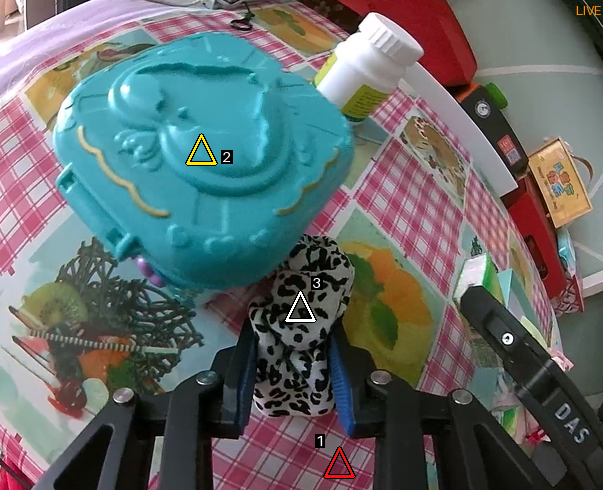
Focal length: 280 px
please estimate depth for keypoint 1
Around 12.5 cm.
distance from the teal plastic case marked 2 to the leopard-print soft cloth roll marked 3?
Around 6.7 cm.
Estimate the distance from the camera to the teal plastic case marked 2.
Around 5.6 cm.
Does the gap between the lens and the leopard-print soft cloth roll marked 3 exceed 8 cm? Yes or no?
Yes.
